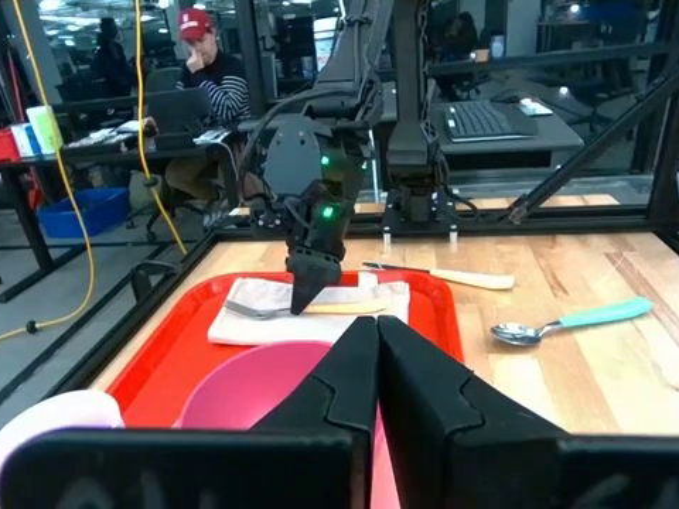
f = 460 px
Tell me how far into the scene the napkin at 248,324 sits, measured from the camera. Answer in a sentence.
The napkin at 248,324 appears at a camera distance of 560 mm.
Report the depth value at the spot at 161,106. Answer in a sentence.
The spot at 161,106 appears at a camera distance of 2187 mm.
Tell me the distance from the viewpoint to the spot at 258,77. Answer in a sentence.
Seen from the camera, the spot at 258,77 lies at a depth of 1115 mm.
